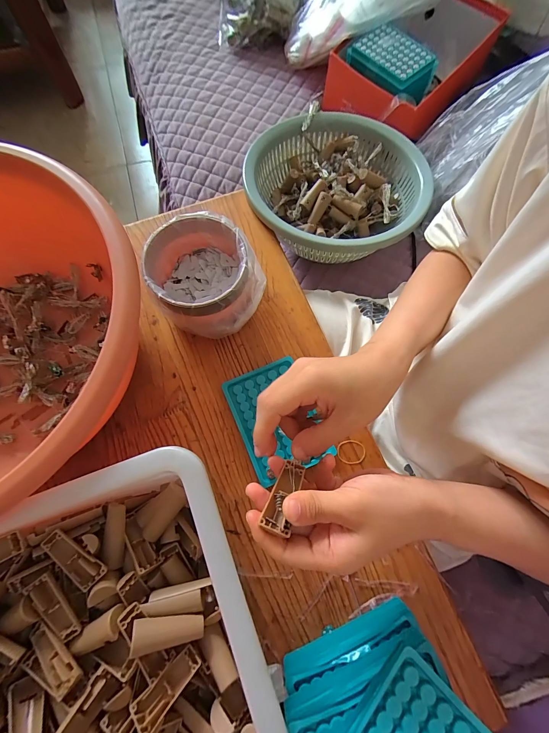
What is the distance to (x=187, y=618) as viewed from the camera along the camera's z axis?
22.8cm

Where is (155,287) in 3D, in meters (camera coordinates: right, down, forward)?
(-0.127, -0.085, 0.320)

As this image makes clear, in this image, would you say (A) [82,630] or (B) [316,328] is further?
(B) [316,328]

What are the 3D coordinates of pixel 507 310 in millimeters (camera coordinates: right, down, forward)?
(162, -39, 208)

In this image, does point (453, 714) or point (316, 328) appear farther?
point (316, 328)

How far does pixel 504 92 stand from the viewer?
40.4cm

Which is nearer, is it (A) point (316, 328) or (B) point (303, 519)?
(B) point (303, 519)

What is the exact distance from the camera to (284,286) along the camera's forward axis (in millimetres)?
414

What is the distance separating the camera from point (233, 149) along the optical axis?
586mm

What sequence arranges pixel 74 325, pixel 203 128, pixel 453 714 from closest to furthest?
pixel 453 714
pixel 74 325
pixel 203 128

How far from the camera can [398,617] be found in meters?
0.284

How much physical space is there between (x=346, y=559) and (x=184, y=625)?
0.456ft

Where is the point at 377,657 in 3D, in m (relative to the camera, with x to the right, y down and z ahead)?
(0.090, 0.253, 0.260)

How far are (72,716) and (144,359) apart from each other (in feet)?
1.006

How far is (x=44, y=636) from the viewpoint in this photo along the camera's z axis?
0.736ft

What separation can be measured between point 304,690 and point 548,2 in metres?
1.036

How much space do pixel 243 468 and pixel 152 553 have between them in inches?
4.97

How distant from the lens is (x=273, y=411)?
20.5cm

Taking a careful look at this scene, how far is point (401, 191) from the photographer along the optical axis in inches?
20.04

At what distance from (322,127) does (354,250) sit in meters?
0.277

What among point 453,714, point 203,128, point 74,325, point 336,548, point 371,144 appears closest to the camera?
point 336,548

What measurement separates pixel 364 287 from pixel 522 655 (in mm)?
553

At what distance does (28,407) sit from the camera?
1.177 feet
